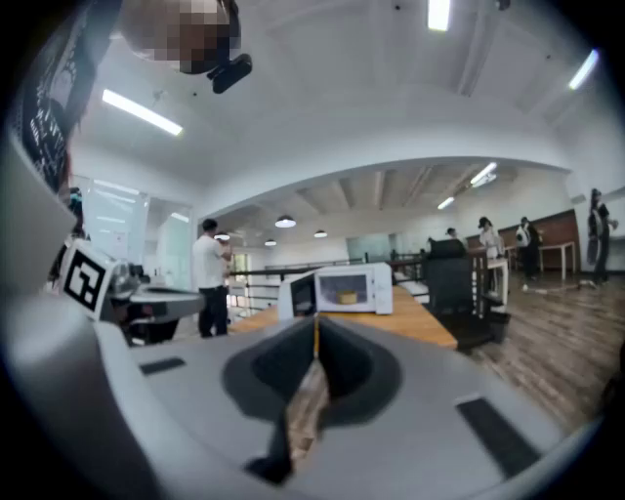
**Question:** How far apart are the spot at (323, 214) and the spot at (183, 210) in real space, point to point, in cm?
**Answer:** 460.8

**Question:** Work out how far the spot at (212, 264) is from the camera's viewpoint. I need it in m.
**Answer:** 1.693

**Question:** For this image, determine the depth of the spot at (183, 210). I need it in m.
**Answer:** 2.391

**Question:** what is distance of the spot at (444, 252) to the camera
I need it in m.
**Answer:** 1.079

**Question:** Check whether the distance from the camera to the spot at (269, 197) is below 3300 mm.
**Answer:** yes

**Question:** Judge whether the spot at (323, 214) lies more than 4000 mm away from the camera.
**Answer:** yes

